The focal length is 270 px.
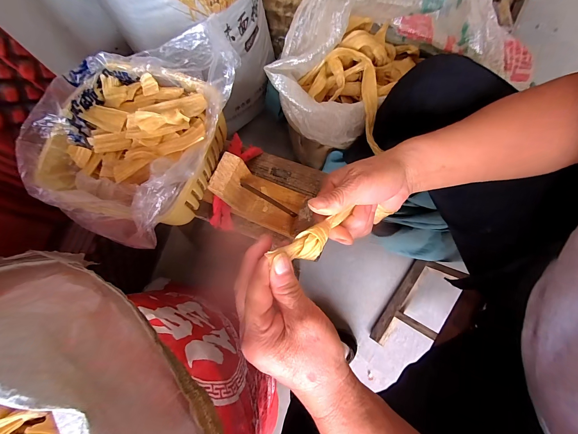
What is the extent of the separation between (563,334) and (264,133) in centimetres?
73.5

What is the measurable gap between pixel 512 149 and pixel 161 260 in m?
0.735

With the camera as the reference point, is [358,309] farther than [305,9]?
Yes

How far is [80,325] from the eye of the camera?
0.182 m

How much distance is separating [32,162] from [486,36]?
0.598 meters

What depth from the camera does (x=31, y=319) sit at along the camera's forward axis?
0.525ft

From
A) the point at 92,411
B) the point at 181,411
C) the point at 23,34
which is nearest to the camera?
the point at 92,411

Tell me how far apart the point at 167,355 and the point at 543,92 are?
1.421ft

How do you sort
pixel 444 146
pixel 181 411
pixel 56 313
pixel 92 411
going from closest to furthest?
pixel 92 411 → pixel 56 313 → pixel 181 411 → pixel 444 146

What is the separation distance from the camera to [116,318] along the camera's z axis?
8.88 inches

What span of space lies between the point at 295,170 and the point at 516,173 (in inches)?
10.36

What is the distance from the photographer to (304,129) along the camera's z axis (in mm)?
462

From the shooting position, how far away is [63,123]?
300 mm

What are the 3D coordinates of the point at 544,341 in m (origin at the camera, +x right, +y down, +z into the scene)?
(0.236, 0.115, 0.246)

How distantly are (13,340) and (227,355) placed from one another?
8.79 inches

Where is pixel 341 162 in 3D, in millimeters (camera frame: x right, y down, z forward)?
(111, -115, 563)

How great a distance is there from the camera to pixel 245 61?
59.2 cm

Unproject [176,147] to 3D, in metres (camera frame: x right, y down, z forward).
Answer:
(-0.121, -0.074, 0.285)

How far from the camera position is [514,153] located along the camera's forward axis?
277 mm

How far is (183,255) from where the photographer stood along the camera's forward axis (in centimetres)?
73.5

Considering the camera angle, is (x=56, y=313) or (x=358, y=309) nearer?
(x=56, y=313)

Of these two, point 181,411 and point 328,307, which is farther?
point 328,307

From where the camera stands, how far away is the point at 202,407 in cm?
21.3
